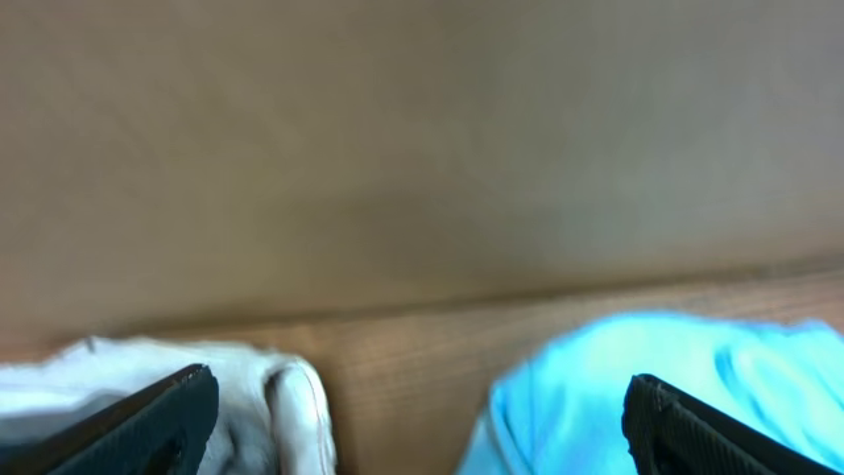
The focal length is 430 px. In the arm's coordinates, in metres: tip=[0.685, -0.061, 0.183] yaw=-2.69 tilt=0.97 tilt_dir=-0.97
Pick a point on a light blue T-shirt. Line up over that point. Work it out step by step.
Light blue T-shirt: pixel (760, 370)
Going straight down, the gripper lands at: (483, 438)
Offset right in the picture: about 0.141 m
Offset up in the picture: about 0.029 m
Picture right, in the arm's axes = (cos(yaw), sin(yaw)) = (cos(-2.69), sin(-2.69)) = (-0.900, -0.436)
Picture up, in the arm's axes = (-sin(yaw), cos(yaw)) = (0.436, -0.900)
Move = offset right * picture right + offset up * picture up = 0.141 * (-0.900, -0.436) + 0.029 * (0.436, -0.900) = (-0.114, -0.088) m
New position = tip + move = (0.685, -0.061) + (-0.114, -0.088) = (0.571, -0.149) m
Length of the move = sqrt((-0.114)^2 + (-0.088)^2) = 0.144 m
Lined up already (within 0.02 m)? 0.144 >= 0.02, so no
